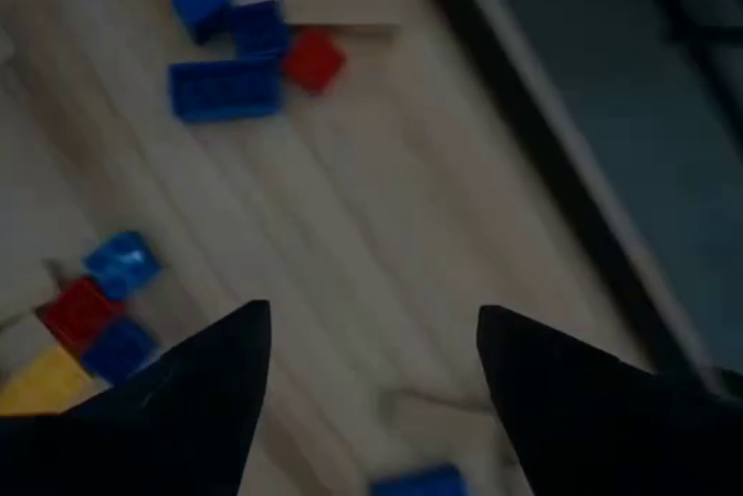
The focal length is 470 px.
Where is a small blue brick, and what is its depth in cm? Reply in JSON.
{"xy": [123, 267], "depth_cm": 28.1}
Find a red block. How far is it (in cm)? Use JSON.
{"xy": [314, 60], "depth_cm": 29.4}
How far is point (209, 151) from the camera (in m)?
0.306
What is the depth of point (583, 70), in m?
1.233
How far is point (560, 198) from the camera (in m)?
0.331
